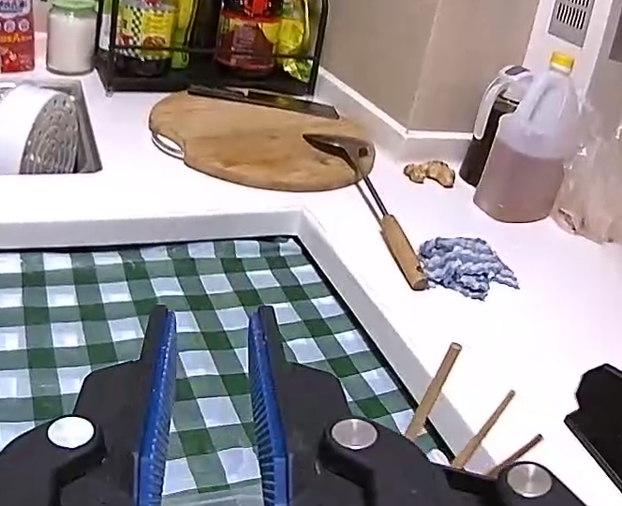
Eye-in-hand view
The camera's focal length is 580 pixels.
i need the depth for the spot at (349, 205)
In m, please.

~0.76 meters

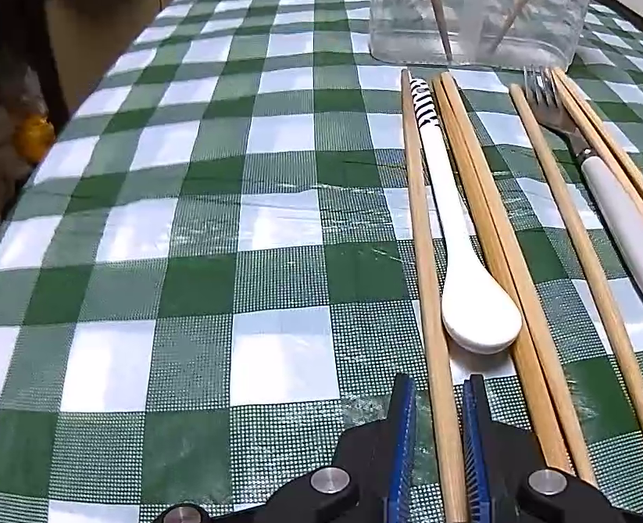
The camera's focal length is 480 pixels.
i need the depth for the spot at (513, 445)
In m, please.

~0.09 meters

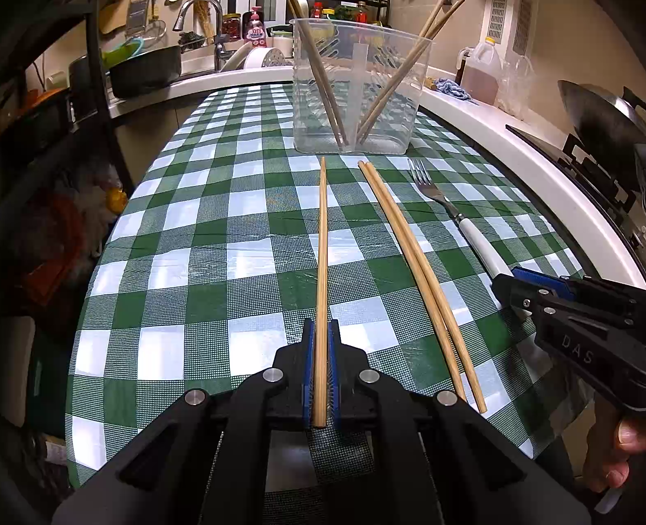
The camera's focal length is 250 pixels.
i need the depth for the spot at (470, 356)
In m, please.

~0.12 meters

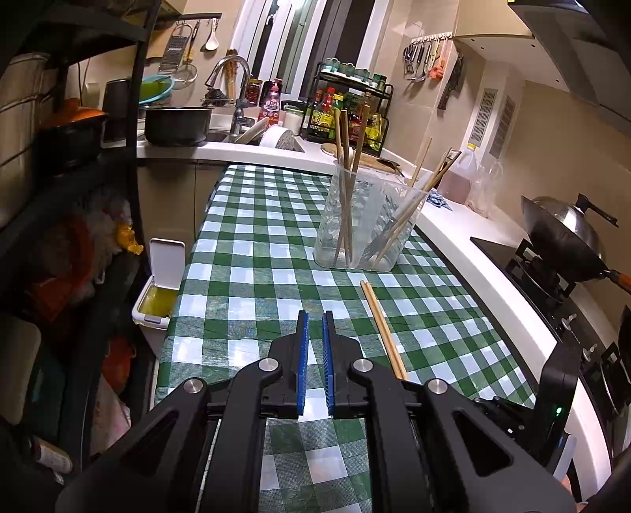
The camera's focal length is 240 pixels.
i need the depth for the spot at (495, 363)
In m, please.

~0.27 meters

